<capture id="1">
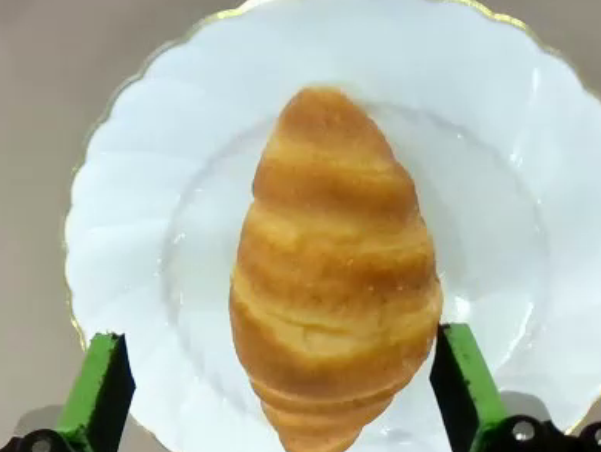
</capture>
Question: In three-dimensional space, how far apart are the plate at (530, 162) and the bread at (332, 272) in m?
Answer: 0.075

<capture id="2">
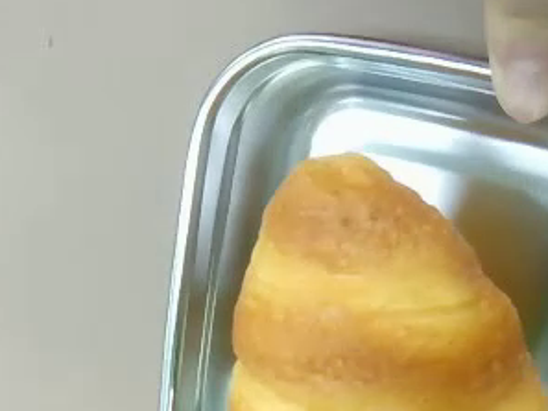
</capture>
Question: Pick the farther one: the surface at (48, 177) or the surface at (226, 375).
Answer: surface at (48, 177)

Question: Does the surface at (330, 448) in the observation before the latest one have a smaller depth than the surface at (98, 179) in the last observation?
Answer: Yes.

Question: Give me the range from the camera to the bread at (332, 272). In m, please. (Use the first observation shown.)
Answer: 0.156

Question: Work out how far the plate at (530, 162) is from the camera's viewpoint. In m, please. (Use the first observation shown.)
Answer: 0.170

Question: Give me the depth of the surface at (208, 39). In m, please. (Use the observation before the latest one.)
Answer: 0.162

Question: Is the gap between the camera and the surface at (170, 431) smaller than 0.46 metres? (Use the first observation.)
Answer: Yes.

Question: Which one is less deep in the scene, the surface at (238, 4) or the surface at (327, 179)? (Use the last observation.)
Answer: surface at (327, 179)

